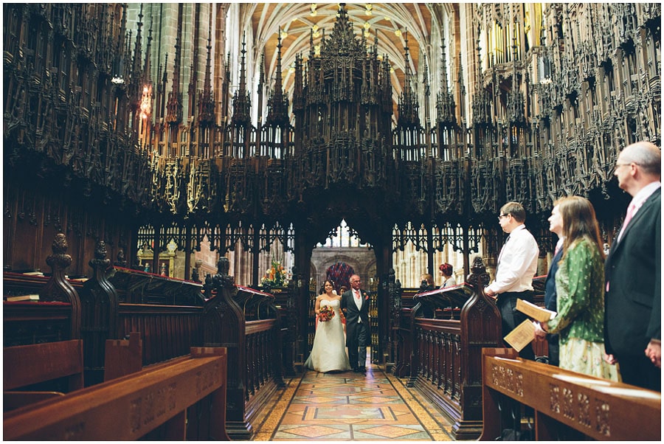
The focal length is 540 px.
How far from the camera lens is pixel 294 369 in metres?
7.77

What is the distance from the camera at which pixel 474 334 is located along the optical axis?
3.96 meters

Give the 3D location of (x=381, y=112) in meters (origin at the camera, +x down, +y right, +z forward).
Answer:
(-2.07, 0.94, 10.17)

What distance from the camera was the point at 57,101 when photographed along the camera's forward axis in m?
6.91

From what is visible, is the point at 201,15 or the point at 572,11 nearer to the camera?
the point at 572,11

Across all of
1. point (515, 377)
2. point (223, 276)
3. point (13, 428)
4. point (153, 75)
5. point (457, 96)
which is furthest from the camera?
point (457, 96)

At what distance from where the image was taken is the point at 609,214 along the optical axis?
882cm

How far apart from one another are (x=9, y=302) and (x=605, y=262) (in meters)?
3.02

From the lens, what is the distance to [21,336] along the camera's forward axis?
2.94 metres

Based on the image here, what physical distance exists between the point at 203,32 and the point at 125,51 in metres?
5.50

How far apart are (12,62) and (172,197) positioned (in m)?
4.36

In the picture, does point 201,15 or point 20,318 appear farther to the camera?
point 201,15

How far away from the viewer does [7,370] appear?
230 centimetres

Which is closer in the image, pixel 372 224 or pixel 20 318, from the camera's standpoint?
pixel 20 318

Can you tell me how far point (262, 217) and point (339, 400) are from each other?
545 cm

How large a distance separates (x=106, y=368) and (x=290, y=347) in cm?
519

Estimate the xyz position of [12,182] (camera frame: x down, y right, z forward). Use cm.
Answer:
(-50, -404, 683)

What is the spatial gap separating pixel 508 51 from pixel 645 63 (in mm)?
6912

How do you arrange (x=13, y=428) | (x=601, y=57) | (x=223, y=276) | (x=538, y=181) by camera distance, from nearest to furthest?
1. (x=13, y=428)
2. (x=223, y=276)
3. (x=601, y=57)
4. (x=538, y=181)

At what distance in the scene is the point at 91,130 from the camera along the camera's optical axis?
7.85m

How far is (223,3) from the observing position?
16375 mm

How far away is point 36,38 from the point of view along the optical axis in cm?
660

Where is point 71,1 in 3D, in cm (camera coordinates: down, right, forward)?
(-294, -347, 718)
